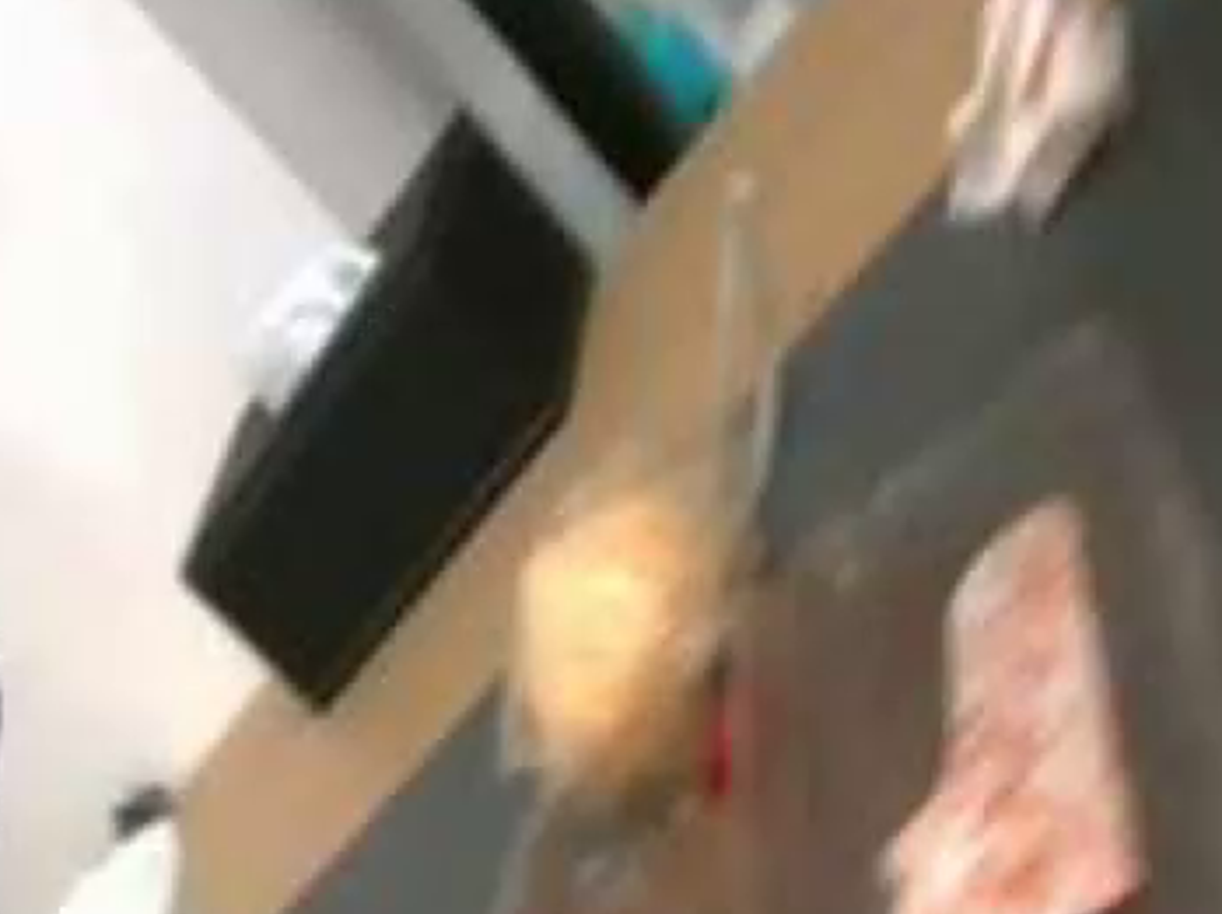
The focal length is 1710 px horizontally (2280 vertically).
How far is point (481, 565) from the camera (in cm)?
81.8
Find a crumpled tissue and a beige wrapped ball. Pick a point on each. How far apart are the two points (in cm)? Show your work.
Crumpled tissue: at (1027, 82), depth ≈ 49.1 cm
Beige wrapped ball: at (618, 625), depth ≈ 50.7 cm
Offset across the image ≈ 16.6 cm
Depth offset = 50.7 − 49.1 = 1.6 cm
Total distance = √(offset across the image² + depth offset²) = √(16.6² + 1.6²) = 16.7 cm
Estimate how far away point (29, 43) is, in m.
0.885
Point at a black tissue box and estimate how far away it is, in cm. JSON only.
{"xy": [393, 414], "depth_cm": 83.4}
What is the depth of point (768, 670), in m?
0.476
